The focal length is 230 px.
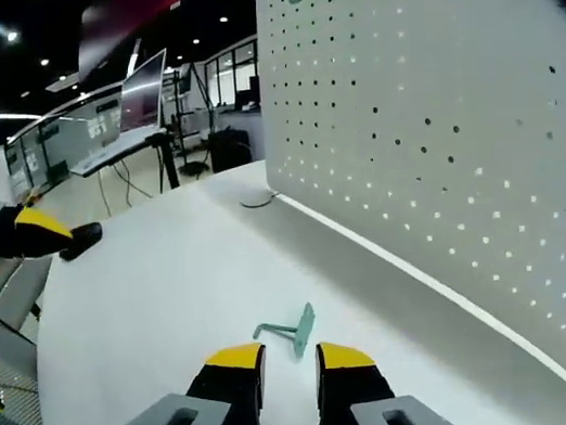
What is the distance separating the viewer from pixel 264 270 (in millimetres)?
230

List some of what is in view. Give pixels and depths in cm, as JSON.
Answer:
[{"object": "white counter", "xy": [145, 317], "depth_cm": 17.7}, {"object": "pegboard", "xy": [449, 132], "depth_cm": 13.7}, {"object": "loose green hook", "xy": [293, 331], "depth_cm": 15.9}]

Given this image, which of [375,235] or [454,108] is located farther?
[375,235]

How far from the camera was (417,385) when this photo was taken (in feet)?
0.35

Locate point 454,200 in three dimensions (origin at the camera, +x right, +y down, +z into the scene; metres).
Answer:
(0.141, -0.015, 0.151)

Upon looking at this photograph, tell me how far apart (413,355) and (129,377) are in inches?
9.18

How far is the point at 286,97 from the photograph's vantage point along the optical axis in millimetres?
272

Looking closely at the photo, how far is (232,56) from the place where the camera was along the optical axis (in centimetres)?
462.7

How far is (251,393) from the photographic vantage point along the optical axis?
2.24 inches

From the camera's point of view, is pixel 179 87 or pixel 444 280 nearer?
pixel 444 280

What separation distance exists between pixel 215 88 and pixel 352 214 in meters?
6.41

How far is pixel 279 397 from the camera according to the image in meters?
0.12

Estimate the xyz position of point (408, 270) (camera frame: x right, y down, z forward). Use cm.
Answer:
(13.4, 5.9, 21.3)

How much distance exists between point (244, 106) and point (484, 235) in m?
2.69

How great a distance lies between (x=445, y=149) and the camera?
14.5 centimetres

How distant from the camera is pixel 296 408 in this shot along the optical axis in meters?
0.11

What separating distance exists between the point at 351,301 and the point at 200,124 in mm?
5211
